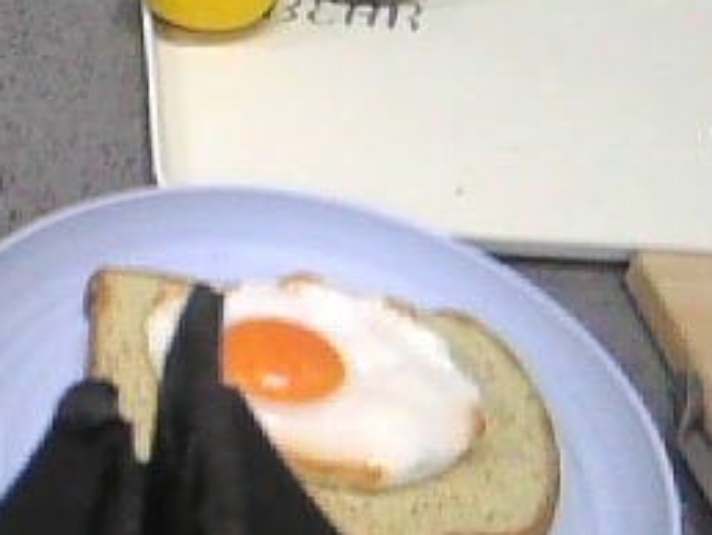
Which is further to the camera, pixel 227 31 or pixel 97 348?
pixel 227 31

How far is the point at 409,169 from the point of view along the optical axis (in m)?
0.567

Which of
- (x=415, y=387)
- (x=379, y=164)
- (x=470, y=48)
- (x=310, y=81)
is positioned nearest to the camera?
(x=415, y=387)

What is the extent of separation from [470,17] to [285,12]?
95 mm

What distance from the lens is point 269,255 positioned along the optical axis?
48.0cm

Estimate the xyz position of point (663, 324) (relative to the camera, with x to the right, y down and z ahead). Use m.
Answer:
(0.107, 0.019, 0.503)

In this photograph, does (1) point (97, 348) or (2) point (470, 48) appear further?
(2) point (470, 48)

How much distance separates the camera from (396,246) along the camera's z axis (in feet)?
1.583

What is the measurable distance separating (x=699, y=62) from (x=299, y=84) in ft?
0.688

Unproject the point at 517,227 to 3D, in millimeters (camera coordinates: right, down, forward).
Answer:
(63, -16, 548)

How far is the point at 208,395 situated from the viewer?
11.0cm

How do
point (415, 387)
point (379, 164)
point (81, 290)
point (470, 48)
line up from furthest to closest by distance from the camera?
point (470, 48), point (379, 164), point (81, 290), point (415, 387)

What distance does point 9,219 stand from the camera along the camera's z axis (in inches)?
19.39

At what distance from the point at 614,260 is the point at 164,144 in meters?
0.179

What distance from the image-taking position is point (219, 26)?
0.611 metres

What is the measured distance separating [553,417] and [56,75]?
0.264 meters

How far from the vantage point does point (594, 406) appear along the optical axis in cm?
44.3

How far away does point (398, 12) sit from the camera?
675 mm

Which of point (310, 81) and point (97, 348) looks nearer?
point (97, 348)

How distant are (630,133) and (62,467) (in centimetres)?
54.7

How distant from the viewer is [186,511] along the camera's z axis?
3.84 inches

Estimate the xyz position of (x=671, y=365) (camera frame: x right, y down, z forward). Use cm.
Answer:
(10.7, 3.3, 49.3)

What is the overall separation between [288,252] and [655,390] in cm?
13.4
